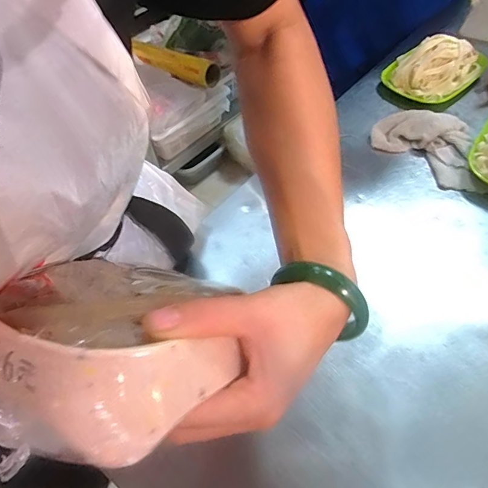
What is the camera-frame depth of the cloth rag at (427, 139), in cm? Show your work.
Edges: (372, 126), (477, 188)
Actual size across the line of sight ≈ 15.7 cm
Size in the image = √((477 - 372)² + (188 - 126)²) = 122 px
Focal length ≈ 400 px
Depth = focal length · actual size / size in the image = 400 · 15.7 / 122 = 51.5 cm
